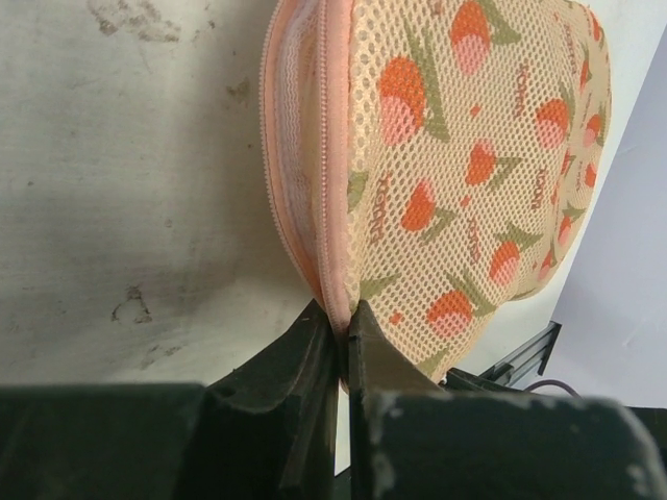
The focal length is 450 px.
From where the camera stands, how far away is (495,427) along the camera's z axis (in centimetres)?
3.1

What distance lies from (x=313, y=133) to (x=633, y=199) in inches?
25.66

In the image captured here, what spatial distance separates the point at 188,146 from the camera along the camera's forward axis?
133 millimetres

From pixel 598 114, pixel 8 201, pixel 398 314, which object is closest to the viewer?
pixel 8 201

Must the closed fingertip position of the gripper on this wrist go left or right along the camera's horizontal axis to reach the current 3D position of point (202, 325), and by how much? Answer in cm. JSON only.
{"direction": "left", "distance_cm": 4.9}

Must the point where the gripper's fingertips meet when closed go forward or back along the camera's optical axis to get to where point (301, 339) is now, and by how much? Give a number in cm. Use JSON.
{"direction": "back", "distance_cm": 4.6}

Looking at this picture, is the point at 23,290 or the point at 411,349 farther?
the point at 411,349

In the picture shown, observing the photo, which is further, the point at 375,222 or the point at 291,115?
the point at 375,222

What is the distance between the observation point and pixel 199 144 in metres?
0.135

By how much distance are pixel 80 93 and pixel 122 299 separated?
0.058m

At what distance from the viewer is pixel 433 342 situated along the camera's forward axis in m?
0.188

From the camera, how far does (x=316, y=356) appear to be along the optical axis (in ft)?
0.309

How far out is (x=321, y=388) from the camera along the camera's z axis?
0.095 m

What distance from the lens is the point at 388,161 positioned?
140mm

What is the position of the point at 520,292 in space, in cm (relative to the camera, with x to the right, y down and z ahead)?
(10.1, 2.3, 23.7)

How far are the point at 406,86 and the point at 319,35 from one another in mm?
38

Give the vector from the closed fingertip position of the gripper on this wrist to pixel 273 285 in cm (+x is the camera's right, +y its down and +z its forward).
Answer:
(-2.7, -0.5, 3.1)

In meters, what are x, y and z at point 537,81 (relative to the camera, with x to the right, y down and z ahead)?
(0.089, -0.073, 0.191)

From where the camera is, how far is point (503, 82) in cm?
17.6

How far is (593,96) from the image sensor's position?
0.781 feet

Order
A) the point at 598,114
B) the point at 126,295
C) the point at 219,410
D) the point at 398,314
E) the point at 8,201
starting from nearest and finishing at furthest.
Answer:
the point at 219,410 < the point at 8,201 < the point at 126,295 < the point at 398,314 < the point at 598,114

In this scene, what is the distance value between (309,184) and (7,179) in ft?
0.222

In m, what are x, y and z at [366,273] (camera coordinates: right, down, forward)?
(0.011, 0.008, 0.149)

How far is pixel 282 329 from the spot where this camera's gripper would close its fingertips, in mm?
54

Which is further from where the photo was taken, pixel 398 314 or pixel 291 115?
pixel 398 314

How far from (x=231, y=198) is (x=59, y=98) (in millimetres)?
56

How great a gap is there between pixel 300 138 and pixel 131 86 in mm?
44
